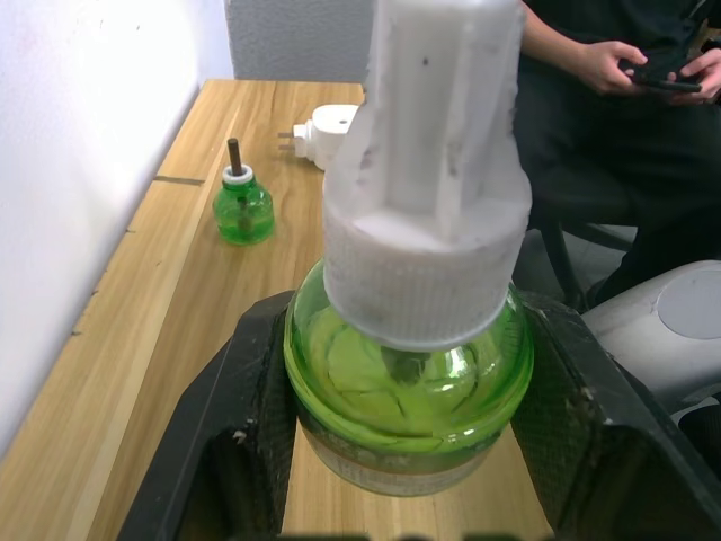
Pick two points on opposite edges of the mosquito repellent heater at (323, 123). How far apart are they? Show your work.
True size ≈ 5.4 cm
Edge pixels: (305, 158), (334, 103)
Apparent size = √((334 − 305)² + (158 − 103)²) = 62 px
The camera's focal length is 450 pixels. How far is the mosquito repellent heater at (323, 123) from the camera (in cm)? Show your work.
Depth = focal length × true size ÷ apparent size = 450 × 5.4 ÷ 62 = 39.2 cm
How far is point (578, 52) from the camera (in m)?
0.774
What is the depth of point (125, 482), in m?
0.214
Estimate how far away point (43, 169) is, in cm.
25.2
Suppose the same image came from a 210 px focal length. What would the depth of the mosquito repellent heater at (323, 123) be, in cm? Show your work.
Depth = focal length × true size ÷ apparent size = 210 × 5.4 ÷ 62 = 18.3 cm
